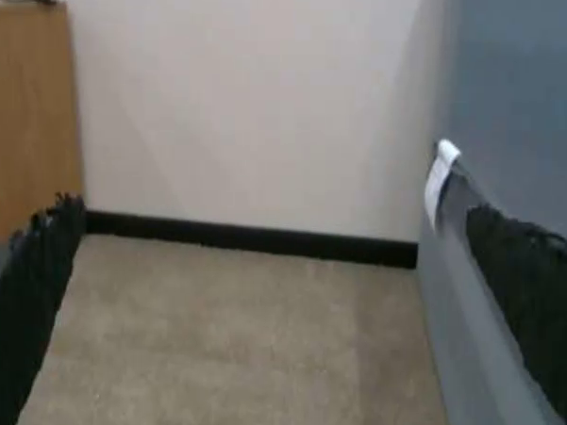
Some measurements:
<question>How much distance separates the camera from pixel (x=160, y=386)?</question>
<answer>Roughly 74.8 centimeters.</answer>
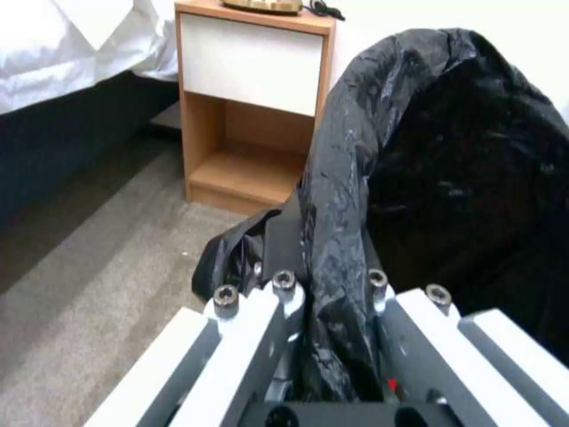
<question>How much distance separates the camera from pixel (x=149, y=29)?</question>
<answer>Roughly 63.1 centimeters.</answer>
